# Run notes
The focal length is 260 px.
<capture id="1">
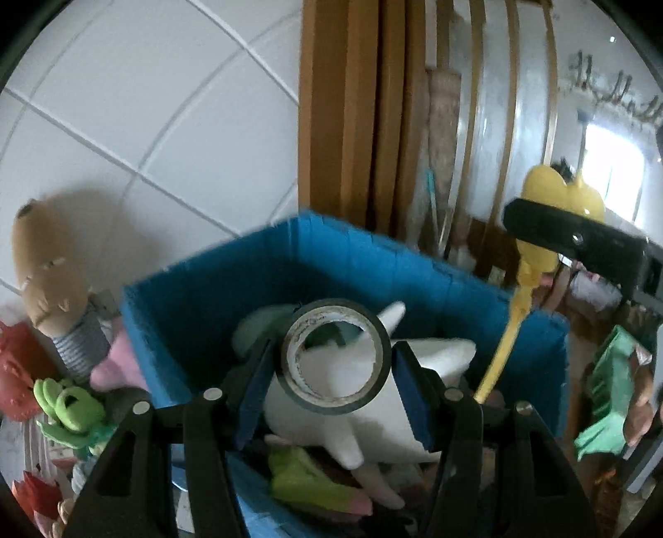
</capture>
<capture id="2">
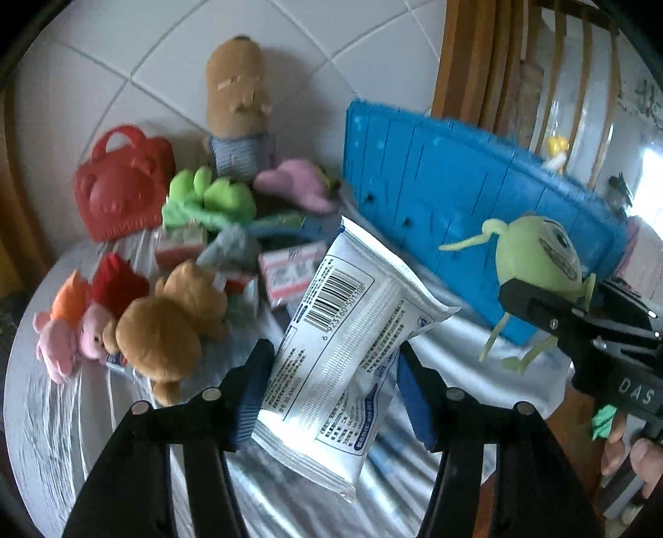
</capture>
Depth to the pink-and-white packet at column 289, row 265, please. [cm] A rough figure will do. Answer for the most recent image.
About 38cm.
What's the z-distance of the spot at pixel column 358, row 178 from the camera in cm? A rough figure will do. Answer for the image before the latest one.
About 72cm.
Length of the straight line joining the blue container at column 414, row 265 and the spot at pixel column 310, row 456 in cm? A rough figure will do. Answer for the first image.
About 31cm.
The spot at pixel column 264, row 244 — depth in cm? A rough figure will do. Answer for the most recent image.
About 40cm.
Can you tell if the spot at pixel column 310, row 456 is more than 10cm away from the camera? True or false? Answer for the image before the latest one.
True.
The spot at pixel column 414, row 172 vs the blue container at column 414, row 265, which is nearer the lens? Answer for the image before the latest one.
The blue container at column 414, row 265.
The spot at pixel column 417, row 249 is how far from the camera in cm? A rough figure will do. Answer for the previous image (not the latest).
About 117cm.
